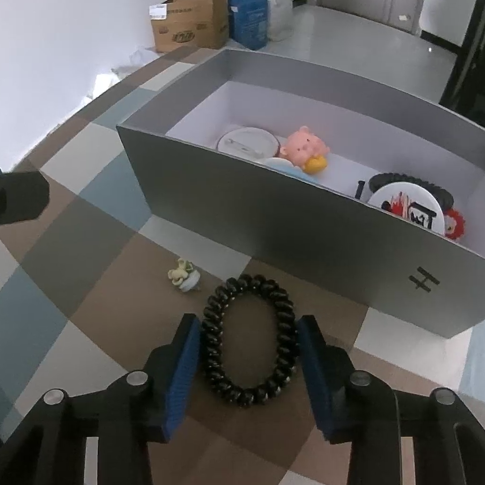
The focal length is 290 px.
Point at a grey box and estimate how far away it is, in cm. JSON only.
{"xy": [356, 250], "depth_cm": 10.1}
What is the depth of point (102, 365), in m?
0.12
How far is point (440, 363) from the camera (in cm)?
11.2
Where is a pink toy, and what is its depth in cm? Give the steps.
Location: (303, 148)
Edges: (287, 137), (326, 165)
Span in the image = √((326 − 287)² + (165 − 137)²) = 48 px
True span ≈ 2.8 cm
Depth = focal length × true span ÷ span in the image = 290 × 2.8 ÷ 48 = 16.9 cm
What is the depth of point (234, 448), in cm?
9.9
